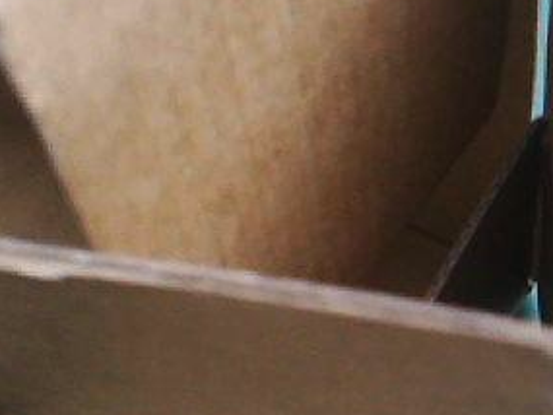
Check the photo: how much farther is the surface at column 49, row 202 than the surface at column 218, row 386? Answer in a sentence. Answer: The depth of the surface at column 49, row 202 minus the depth of the surface at column 218, row 386 comes out to 203 millimetres.
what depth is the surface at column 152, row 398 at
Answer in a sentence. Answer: The depth of the surface at column 152, row 398 is 103 millimetres.
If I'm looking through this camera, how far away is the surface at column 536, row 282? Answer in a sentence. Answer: From where the picture was taken, the surface at column 536, row 282 is about 243 millimetres away.
